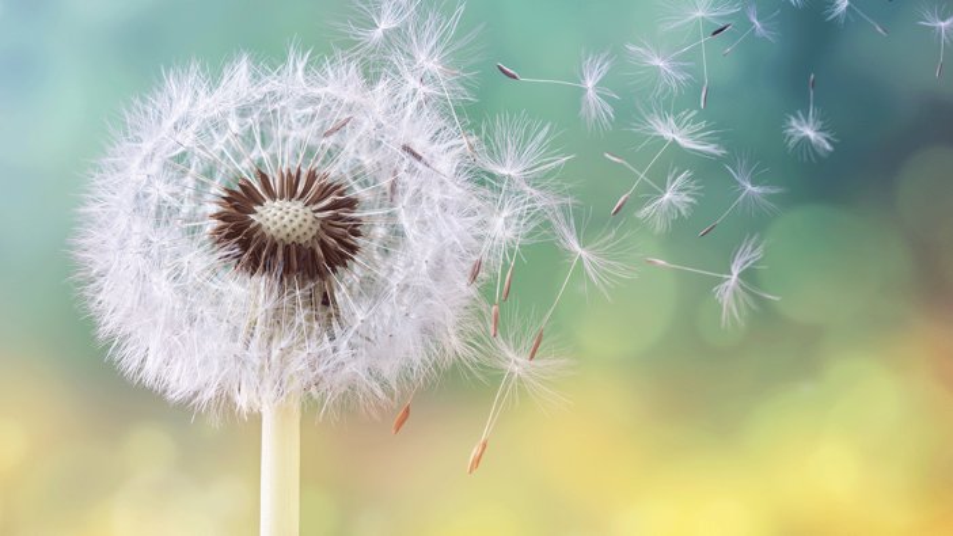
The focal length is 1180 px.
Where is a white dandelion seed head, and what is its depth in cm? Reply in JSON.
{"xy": [291, 235], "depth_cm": 10.5}
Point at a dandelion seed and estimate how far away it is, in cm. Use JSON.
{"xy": [516, 383], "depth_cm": 11.9}
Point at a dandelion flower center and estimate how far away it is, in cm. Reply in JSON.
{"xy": [288, 225], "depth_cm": 10.5}
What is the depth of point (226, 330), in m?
0.109
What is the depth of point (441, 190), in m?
0.110
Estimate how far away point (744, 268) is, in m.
0.117
